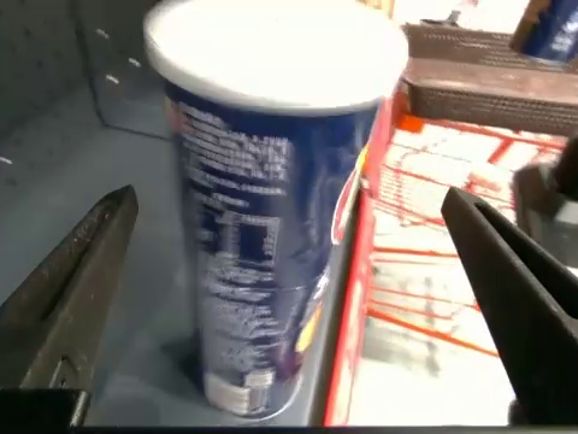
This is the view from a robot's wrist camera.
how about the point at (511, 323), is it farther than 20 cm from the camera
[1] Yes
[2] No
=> 2
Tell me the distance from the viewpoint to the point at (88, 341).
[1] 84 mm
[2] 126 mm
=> 1
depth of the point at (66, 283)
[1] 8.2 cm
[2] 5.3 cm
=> 1
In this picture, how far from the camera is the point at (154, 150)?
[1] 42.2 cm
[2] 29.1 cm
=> 1
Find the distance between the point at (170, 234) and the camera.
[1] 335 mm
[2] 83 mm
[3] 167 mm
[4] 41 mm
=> 1
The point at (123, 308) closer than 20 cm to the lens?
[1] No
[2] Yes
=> 1
